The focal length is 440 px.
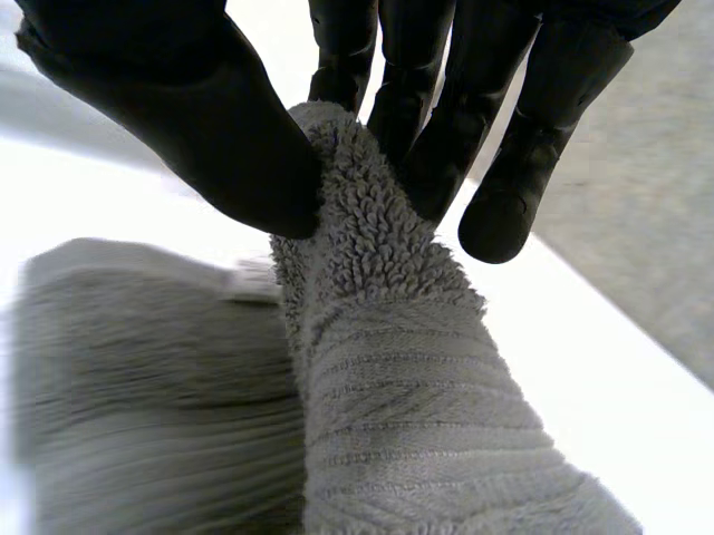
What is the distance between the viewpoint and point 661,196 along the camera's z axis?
576mm

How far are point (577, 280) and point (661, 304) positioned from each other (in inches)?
4.06

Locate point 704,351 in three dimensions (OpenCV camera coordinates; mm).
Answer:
(429, 107, 531)

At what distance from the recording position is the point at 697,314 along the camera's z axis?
1.769ft

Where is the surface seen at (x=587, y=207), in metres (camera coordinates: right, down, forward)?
(0.347, -0.083, 0.646)

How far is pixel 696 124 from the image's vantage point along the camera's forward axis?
0.55 m

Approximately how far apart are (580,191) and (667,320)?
0.21 meters

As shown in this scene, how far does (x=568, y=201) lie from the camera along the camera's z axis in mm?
668

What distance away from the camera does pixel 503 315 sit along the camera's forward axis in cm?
39.8

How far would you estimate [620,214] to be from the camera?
0.61 m

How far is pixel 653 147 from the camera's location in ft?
1.92

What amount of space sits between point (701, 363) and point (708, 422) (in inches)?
4.81

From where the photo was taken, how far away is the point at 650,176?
58.6 centimetres

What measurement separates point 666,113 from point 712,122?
0.174 ft

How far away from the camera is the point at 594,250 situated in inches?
25.03

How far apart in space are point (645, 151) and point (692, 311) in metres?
0.22

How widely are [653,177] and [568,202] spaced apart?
0.374ft

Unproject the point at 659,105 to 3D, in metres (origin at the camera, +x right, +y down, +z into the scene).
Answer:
(0.411, -0.213, 0.583)
